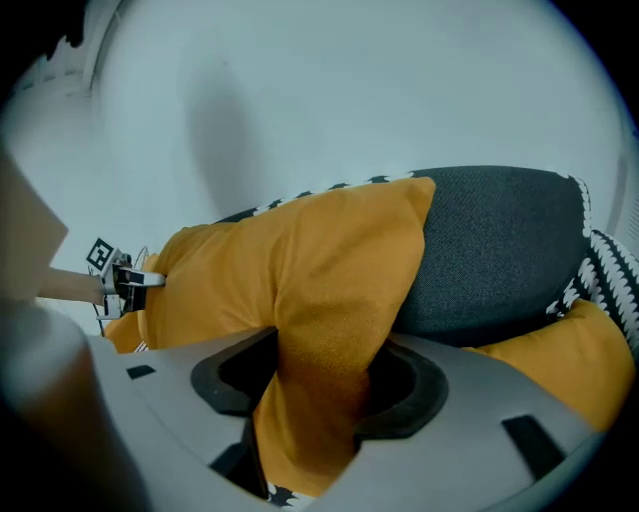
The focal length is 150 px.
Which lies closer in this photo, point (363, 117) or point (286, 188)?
point (363, 117)

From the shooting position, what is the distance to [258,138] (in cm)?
25.0

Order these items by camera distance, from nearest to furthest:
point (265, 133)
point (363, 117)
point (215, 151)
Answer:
point (363, 117) → point (265, 133) → point (215, 151)

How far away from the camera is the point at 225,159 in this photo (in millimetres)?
291

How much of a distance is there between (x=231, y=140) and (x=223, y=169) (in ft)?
0.24

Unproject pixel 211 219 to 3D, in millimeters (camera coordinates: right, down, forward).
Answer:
(-316, -99, 409)

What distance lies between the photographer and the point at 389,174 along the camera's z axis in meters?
0.22

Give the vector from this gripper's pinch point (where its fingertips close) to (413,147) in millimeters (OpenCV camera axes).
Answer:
(166, -219, 82)

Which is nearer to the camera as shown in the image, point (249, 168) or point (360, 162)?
point (360, 162)

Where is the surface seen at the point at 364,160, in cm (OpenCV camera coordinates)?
(8.5, -15.3, 22.5)

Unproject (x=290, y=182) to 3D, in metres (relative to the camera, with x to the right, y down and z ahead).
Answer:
(-0.048, -0.138, 0.284)

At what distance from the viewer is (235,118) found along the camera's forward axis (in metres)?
0.23

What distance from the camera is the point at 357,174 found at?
240mm

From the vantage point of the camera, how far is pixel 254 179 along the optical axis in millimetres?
302

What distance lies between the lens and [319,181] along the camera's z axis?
26.6 cm

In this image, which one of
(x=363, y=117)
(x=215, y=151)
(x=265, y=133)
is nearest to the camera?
(x=363, y=117)

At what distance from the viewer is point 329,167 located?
248 mm

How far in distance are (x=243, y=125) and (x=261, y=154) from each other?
7.7 centimetres

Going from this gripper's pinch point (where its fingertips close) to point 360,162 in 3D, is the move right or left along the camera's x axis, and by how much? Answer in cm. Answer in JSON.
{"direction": "right", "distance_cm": 8.6}

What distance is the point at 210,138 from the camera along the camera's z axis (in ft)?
0.88

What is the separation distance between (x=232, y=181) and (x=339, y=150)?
25.6cm

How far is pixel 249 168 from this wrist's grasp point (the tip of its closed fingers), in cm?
32.6

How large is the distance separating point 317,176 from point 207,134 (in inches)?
11.70

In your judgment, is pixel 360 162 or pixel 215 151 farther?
pixel 215 151

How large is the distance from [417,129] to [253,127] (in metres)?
0.29
